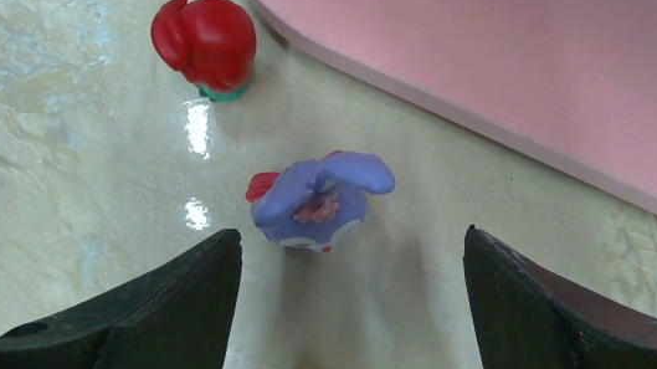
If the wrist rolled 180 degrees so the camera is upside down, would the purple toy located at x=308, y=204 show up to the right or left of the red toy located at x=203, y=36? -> left
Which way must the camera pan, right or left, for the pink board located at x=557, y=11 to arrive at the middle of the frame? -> right
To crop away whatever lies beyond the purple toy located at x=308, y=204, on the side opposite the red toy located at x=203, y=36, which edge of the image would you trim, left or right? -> right
